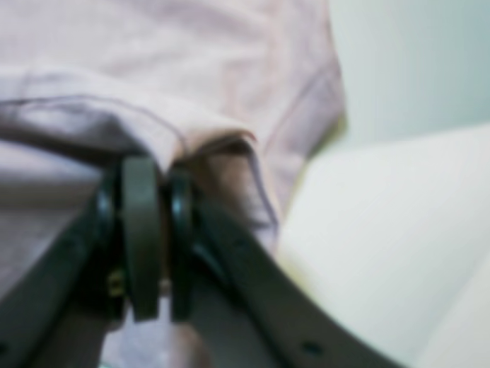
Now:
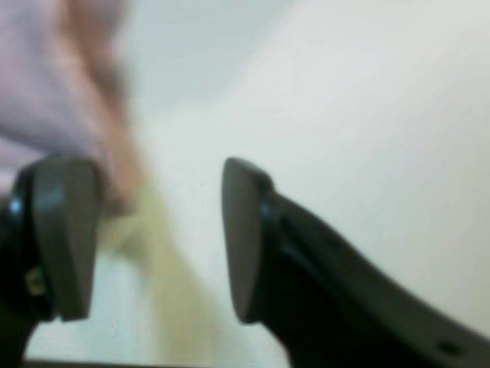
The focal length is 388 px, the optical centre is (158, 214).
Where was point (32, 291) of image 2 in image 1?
on the gripper
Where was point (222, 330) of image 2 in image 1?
out of view
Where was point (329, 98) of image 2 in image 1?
out of view
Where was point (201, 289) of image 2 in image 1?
out of view
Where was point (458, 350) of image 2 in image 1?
on the gripper
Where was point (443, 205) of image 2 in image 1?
out of view
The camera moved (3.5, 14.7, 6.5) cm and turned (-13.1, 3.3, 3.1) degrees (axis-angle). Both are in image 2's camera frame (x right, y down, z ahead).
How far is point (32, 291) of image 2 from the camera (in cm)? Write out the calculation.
Match in image 1: it moves with the camera, so can't triangulate
Estimated depth ≈ 8.9 cm
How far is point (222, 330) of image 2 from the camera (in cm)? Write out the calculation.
Match in image 1: out of view, so can't triangulate
Estimated depth ≈ 16.6 cm
